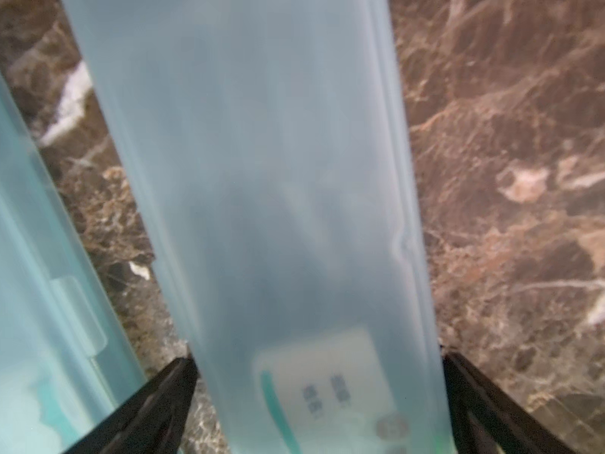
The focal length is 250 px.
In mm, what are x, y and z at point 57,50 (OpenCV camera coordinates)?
(-74, -50, 79)

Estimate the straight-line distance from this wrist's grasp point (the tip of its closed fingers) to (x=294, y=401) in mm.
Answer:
15

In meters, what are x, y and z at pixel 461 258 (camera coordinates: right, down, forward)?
(0.057, 0.011, 0.089)

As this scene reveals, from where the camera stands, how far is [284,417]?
3.98 inches

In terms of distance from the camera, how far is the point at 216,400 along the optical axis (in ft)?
0.34

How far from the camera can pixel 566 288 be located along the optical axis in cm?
9.0

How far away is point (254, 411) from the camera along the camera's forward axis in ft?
0.33

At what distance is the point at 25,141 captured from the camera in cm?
8.4

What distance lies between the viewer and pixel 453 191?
0.276 ft

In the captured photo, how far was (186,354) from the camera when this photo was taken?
99 mm

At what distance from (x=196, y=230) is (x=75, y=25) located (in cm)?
6.5

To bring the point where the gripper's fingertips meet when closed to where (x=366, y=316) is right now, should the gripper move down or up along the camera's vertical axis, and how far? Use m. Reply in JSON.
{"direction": "up", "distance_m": 0.020}

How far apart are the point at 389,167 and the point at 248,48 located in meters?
0.06

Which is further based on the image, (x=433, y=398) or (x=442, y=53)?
(x=433, y=398)

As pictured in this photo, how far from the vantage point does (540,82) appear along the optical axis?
0.08 metres

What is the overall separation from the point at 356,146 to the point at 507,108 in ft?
0.16

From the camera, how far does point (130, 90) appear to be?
0.08m

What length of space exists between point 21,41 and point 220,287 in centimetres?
9.1

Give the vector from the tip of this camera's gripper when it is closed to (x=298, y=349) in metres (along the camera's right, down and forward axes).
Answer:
(-0.006, -0.008, 0.001)

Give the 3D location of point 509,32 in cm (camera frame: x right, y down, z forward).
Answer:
(6.3, -5.5, 7.5)

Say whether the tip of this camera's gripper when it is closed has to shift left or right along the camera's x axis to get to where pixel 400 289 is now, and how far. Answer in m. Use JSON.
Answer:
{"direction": "right", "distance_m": 0.031}

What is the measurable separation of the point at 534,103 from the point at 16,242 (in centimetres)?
16.2

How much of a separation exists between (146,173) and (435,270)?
0.341ft
